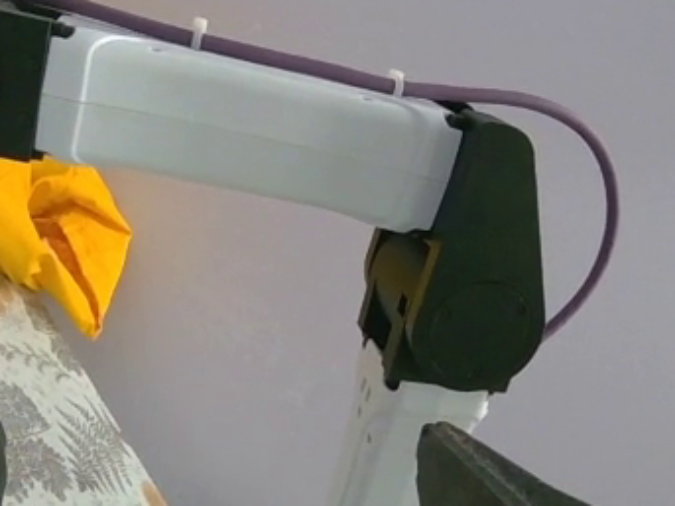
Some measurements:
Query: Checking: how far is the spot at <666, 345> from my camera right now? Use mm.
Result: 830mm
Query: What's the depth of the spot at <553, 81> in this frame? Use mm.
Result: 857mm
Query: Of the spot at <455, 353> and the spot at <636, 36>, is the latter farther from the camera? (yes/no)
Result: yes
